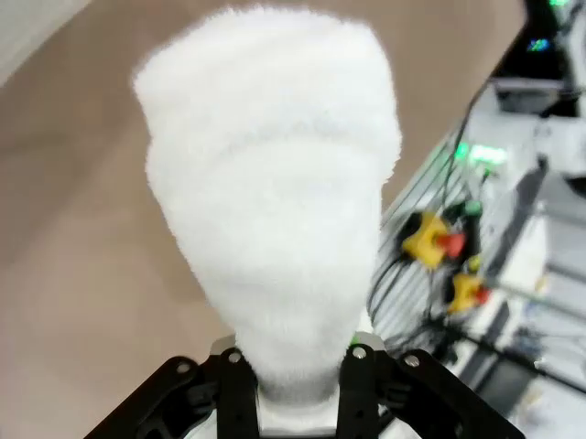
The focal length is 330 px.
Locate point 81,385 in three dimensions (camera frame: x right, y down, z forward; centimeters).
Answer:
(-18.8, 14.3, 22.8)

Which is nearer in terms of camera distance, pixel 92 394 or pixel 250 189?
pixel 250 189

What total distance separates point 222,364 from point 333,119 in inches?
3.50

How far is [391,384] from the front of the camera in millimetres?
102

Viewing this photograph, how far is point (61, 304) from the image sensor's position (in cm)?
20.9

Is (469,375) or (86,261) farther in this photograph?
(469,375)

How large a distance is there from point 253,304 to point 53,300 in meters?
0.208

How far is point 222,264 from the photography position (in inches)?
3.60

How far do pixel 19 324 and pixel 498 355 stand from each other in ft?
2.109

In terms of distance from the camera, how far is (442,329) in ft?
1.853

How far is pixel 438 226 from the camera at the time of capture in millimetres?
545

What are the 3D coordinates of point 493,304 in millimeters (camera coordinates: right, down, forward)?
(548, 216, 772)

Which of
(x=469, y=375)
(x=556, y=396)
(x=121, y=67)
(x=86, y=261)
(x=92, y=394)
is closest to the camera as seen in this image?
(x=121, y=67)

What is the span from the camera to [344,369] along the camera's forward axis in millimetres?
108

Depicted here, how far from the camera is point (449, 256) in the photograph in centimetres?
65.2

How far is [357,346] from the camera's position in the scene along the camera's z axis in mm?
119

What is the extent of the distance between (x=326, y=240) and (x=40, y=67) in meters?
0.227

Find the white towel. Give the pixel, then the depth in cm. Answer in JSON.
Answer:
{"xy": [276, 202], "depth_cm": 8.1}
